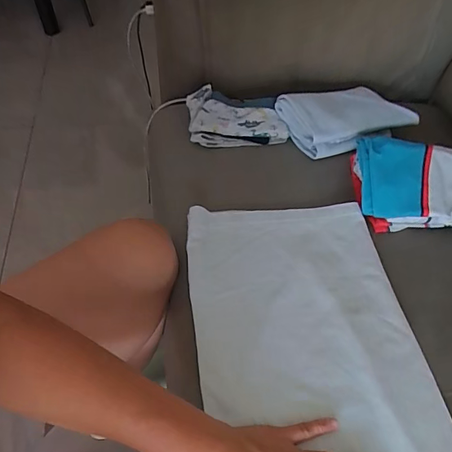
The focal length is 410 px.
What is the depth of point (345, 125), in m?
0.643
